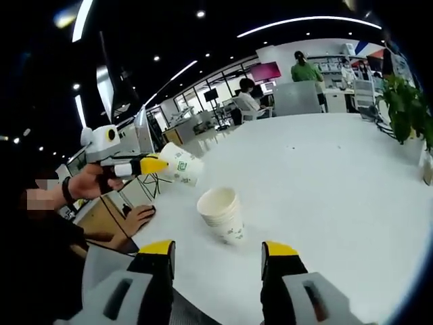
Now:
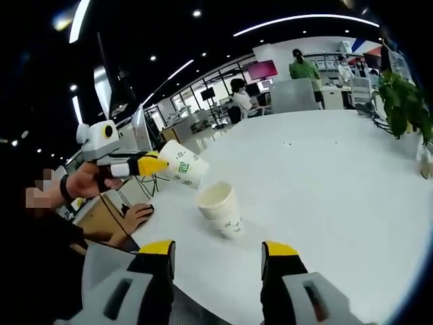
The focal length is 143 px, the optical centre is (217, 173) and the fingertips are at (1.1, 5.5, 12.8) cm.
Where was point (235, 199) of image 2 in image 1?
[238, 207]
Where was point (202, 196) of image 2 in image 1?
[205, 202]
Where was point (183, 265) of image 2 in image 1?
[183, 266]
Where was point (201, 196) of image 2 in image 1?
[203, 202]
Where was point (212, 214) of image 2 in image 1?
[214, 222]
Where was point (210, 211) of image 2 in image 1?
[213, 218]
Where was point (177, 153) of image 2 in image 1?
[176, 153]
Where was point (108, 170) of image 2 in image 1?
[112, 170]
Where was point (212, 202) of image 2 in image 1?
[214, 210]
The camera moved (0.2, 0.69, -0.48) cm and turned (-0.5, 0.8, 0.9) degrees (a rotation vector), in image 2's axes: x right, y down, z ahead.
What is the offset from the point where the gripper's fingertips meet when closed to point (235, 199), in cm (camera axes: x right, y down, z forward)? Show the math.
Match in image 1: (238, 207)
Lens distortion: small
With the camera's turn undone = (238, 207) rotated by (0.5, -0.8, -0.9) degrees = (236, 205)
Disparity in y = 205 - 199 = 6 px, too small to triangulate
Depth by eye ≈ 25.1 cm
Right of the camera ≈ 3.3 cm
Down from the camera ≈ 4.7 cm
Offset = (right, down, depth) - fingertips = (3.3, 4.7, 25.1) - (1.1, 5.5, 12.8) = (2.2, -0.8, 12.3) cm
Between the fingers? no
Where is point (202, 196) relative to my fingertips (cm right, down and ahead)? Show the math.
Match in image 1: (205, 202)
Lens distortion: small
With the camera's turn undone = (205, 202) rotated by (0.5, -0.8, -0.9) degrees = (203, 201)
Disparity in y = 201 - 196 = 5 px, too small to triangulate
Depth by eye ≈ 27.4 cm
Right of the camera = (x - centre x) * depth / focal length = (202 - 217) * 27.4 / 143 = -2.9 cm
Down from the camera = (y - centre y) * depth / focal length = (196 - 173) * 27.4 / 143 = 4.4 cm
Offset = (right, down, depth) - fingertips = (-2.9, 4.4, 27.4) - (1.1, 5.5, 12.8) = (-4.0, -1.1, 14.6) cm
Between the fingers? no
